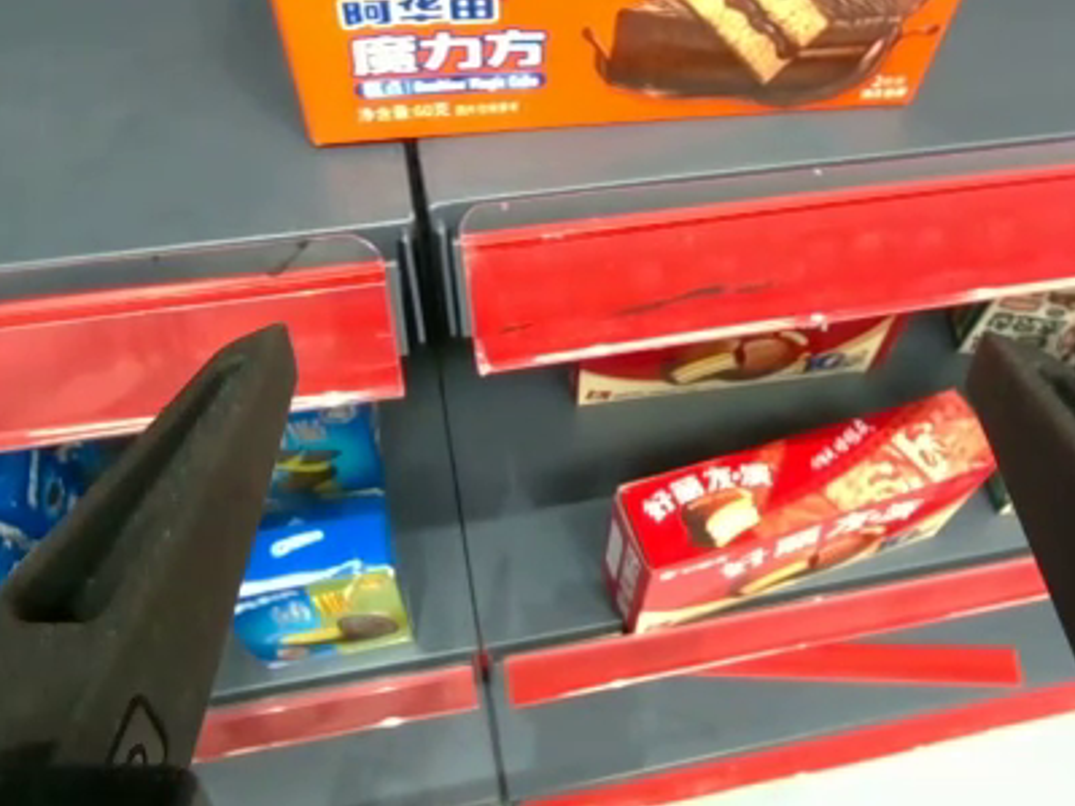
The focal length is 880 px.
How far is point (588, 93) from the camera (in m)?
0.255
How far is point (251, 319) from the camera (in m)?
0.241
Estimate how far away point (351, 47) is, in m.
0.231
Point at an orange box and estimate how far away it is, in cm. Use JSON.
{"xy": [621, 9], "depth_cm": 23.4}
